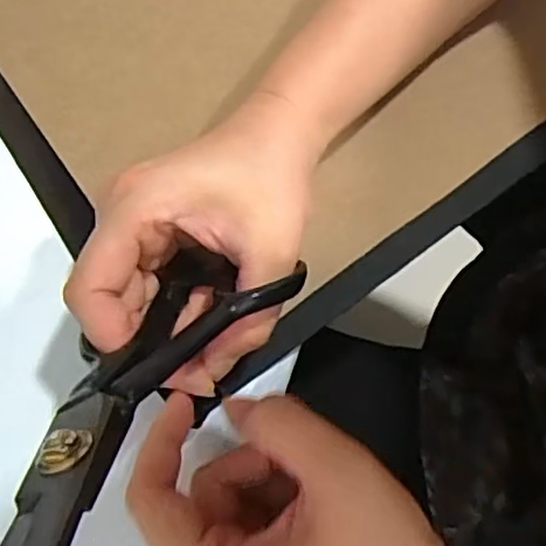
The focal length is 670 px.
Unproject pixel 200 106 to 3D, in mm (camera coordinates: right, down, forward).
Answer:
(-39, -89, 349)

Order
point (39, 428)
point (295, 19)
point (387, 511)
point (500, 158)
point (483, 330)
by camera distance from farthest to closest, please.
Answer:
1. point (483, 330)
2. point (295, 19)
3. point (500, 158)
4. point (39, 428)
5. point (387, 511)

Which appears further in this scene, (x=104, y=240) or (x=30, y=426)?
(x=30, y=426)

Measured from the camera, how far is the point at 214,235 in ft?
0.853

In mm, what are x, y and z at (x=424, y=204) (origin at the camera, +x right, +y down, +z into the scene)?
(76, -35, 333)

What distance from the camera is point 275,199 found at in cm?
26.3

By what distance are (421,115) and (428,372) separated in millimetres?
223

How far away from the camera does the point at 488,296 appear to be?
519mm

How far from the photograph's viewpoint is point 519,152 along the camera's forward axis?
1.123 ft

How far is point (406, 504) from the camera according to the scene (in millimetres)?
232

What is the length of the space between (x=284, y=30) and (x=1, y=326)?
0.219 meters

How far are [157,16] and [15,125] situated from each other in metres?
0.101

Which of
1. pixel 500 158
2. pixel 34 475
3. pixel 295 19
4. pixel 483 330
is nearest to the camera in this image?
pixel 34 475

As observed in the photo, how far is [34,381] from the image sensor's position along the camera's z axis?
306mm

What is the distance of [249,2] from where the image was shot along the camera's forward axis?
37.9 centimetres

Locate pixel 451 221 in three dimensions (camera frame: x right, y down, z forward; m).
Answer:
(0.089, -0.026, 0.330)

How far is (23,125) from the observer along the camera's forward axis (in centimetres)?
34.7

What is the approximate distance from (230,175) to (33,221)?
0.413 ft

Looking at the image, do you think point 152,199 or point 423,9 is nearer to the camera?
point 152,199

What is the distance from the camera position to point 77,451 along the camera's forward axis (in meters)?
0.190

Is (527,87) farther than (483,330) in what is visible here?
No

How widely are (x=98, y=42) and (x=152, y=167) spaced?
150 mm

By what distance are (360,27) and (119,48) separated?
142 millimetres
